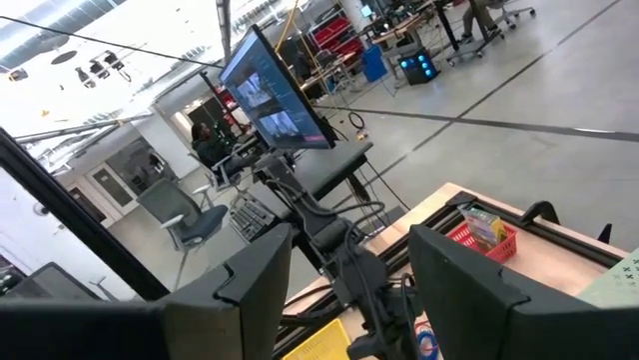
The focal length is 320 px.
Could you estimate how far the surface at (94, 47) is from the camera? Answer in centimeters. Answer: 357.6
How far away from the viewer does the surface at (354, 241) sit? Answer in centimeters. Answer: 52.3
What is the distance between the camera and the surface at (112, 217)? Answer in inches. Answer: 183.0
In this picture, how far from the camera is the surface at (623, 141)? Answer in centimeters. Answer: 196.2
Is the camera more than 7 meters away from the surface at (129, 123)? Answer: No
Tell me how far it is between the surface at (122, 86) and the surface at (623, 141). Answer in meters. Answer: 4.999
